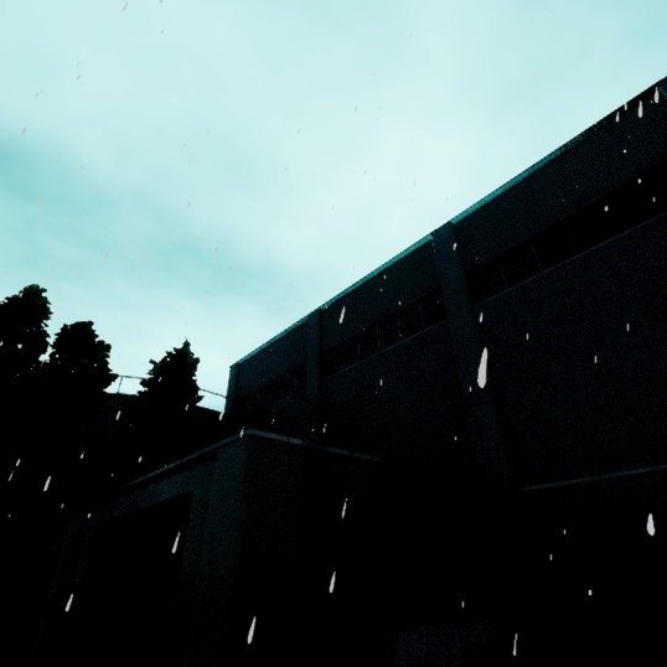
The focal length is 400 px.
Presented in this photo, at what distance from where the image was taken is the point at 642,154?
10893mm

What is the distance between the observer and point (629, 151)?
11213 millimetres

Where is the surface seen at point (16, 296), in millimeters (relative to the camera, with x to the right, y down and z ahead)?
(-12593, -1470, 16181)

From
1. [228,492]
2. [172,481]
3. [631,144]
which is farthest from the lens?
[631,144]

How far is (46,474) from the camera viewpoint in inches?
498

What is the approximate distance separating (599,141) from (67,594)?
19.2m

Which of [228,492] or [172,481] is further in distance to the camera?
[172,481]

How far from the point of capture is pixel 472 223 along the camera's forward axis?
48.7 feet

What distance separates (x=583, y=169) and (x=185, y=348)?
53.0ft

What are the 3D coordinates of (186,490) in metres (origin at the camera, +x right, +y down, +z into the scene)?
(-2.54, 2.72, 7.03)

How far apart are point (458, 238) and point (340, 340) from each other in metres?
6.93

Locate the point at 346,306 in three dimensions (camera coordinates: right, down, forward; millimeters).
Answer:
(645, -1299, 19137)

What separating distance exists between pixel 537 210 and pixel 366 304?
7.87m

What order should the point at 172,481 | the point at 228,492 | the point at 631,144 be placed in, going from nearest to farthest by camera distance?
the point at 228,492 < the point at 172,481 < the point at 631,144

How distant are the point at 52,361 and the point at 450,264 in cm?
1543

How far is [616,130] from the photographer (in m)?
11.7

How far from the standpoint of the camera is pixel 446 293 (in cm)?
1436

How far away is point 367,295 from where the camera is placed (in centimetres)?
1819

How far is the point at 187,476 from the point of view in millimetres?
7180

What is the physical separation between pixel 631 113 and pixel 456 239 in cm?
628

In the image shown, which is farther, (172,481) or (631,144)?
(631,144)

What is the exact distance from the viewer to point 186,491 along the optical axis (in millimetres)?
7011
